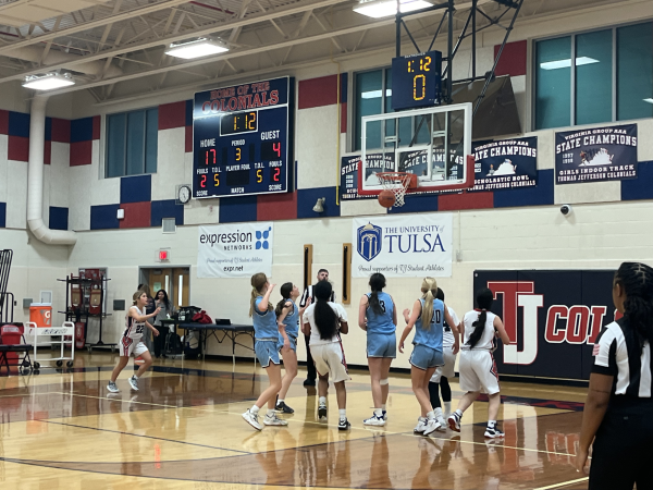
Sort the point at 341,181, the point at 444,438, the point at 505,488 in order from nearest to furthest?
1. the point at 505,488
2. the point at 444,438
3. the point at 341,181

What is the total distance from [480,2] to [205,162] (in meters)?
8.78

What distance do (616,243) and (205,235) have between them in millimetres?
10408

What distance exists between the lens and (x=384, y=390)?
10477 mm

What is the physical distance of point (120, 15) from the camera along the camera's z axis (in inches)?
614

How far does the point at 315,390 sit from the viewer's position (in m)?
13.8

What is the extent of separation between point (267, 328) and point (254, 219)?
1042cm

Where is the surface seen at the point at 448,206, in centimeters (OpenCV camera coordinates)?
(248, -78, 1680)

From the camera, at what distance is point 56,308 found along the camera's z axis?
23859 millimetres

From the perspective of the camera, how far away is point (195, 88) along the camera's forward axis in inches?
840

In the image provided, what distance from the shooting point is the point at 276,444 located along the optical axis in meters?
8.65

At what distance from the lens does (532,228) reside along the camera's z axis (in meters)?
15.6

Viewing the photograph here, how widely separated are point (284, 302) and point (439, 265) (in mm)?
7072

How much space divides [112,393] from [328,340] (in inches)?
193

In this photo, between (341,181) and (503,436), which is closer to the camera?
(503,436)

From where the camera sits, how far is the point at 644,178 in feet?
46.9

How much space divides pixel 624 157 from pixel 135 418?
9.36m

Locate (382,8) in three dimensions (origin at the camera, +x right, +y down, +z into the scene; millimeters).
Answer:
(1016, -4290, 15047)

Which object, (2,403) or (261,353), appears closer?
(261,353)

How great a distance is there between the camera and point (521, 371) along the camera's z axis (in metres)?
15.6

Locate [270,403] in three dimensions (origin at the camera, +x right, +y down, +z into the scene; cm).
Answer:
(-67, 190, 997)

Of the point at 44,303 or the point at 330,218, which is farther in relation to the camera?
the point at 44,303

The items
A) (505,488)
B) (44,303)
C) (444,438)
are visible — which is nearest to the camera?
(505,488)
